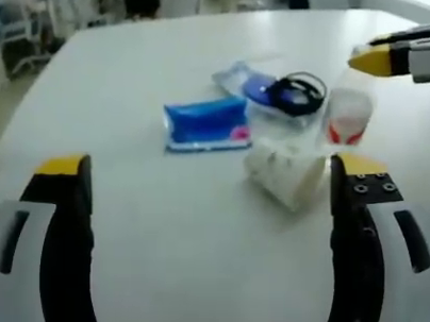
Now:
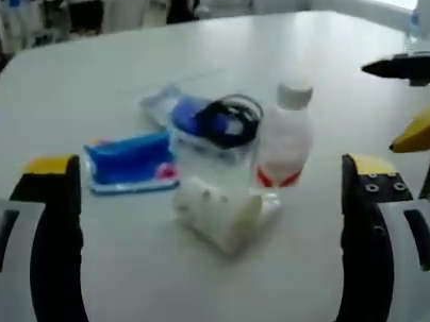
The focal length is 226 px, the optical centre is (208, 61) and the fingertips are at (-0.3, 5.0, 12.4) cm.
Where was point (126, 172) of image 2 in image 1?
[202, 132]
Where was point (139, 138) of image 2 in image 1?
[217, 102]
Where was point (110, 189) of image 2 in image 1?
[186, 147]
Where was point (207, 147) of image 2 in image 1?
[276, 114]
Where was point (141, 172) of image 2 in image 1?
[217, 132]
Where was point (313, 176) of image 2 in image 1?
[368, 147]
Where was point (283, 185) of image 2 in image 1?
[348, 143]
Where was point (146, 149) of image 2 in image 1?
[224, 111]
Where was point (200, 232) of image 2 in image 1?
[267, 190]
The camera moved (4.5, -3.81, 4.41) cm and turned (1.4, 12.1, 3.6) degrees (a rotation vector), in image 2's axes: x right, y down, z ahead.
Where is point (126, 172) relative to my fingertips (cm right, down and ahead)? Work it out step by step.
Same point in image 1: (202, 132)
Lens distortion: too large to triangulate
Estimated depth ~ 27.6 cm
Right of the camera ~ -11.7 cm
Down from the camera ~ 15.7 cm
From the fingertips = (right, down, depth) - fingertips = (-11.7, 15.7, 27.6) - (-0.3, 5.0, 12.4) = (-11.4, 10.7, 15.2) cm
Between the fingers? no
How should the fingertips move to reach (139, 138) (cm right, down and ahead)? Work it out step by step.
Same point in image 1: (217, 102)
Lens distortion: too large to triangulate
Estimated depth ~ 30.0 cm
Right of the camera ~ -9.9 cm
Down from the camera ~ 11.0 cm
From the fingertips = (right, down, depth) - fingertips = (-9.9, 11.0, 30.0) - (-0.3, 5.0, 12.4) = (-9.6, 6.0, 17.6) cm
Between the fingers? no
